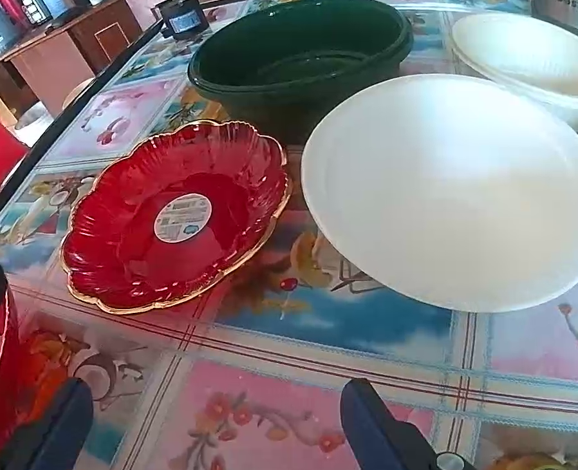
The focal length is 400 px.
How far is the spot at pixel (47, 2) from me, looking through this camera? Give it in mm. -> 1224 mm or so.
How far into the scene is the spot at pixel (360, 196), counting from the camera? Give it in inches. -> It's 7.9 in away.
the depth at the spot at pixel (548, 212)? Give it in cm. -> Around 17.9 cm.
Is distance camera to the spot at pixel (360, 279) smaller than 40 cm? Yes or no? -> Yes.
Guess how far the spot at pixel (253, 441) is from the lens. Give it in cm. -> Close to 16.1 cm.
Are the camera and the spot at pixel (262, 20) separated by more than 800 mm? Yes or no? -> No.
